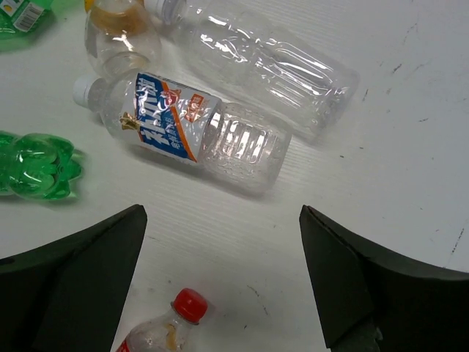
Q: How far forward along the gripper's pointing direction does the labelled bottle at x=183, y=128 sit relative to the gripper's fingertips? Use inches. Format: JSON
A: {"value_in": 3.7}
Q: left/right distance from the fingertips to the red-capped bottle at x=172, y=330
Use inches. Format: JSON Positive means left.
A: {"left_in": 2.2}
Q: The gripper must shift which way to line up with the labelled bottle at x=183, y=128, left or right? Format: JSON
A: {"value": "left"}
